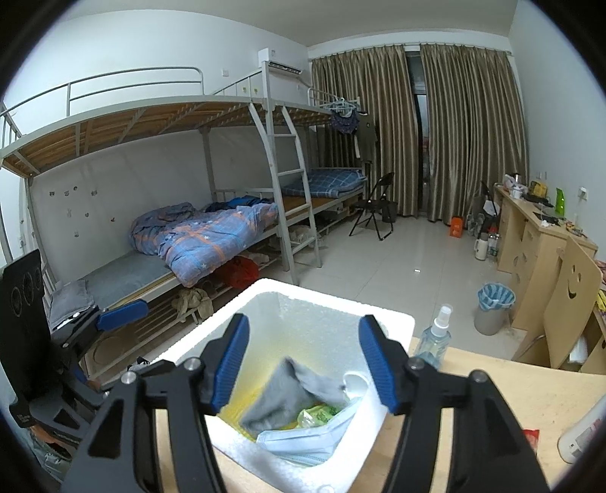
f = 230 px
[request] Is the distance from the camera to the surface at (450, 172) greater than the distance to the crumpled grey knit sock at (282, 394)?
[reply] Yep.
[request] Is the distance from the camera to the surface at (138, 208) greater than the distance to the surface at (343, 180)?
[reply] Nope.
[request] Is the distance from the camera to the surface at (430, 304) greater than the distance to the surface at (194, 247)?
[reply] Yep.
